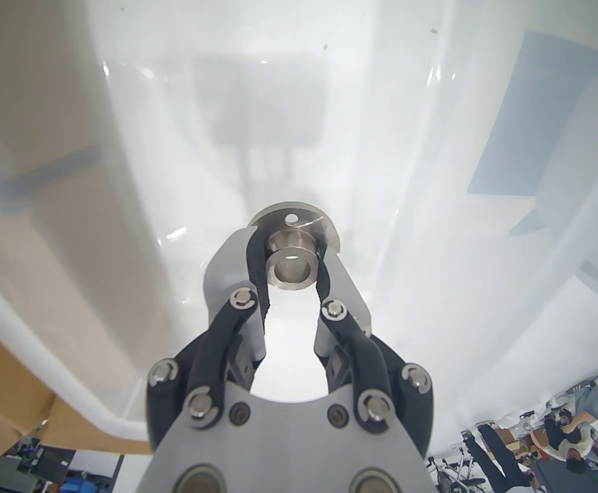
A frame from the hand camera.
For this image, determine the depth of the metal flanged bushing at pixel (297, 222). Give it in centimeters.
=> 12.7 cm
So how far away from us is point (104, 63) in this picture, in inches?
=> 4.0 in
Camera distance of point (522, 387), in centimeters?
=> 190.3 cm
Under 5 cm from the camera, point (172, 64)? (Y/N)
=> N
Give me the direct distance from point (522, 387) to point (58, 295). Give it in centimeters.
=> 300.5 cm
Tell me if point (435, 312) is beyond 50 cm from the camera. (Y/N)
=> N
